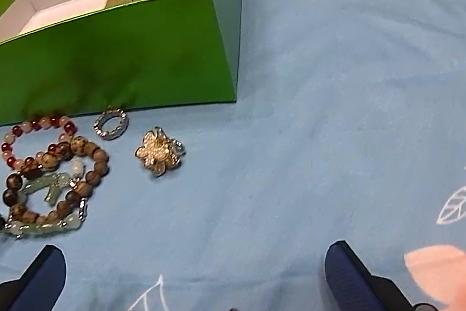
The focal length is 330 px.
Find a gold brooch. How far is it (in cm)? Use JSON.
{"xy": [159, 151], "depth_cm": 16.3}
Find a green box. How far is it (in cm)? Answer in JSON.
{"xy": [163, 50], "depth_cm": 16.0}
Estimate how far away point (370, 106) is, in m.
0.162
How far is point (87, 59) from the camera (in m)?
0.169
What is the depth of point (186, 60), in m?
0.164
